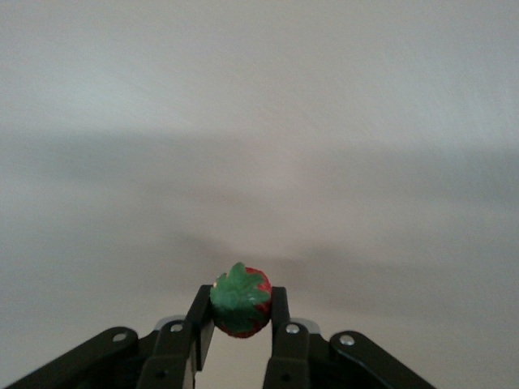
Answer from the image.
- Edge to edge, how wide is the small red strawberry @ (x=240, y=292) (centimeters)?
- Somewhere near 2.6 cm.
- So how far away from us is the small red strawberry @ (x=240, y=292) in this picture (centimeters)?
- It's about 13.2 cm away.
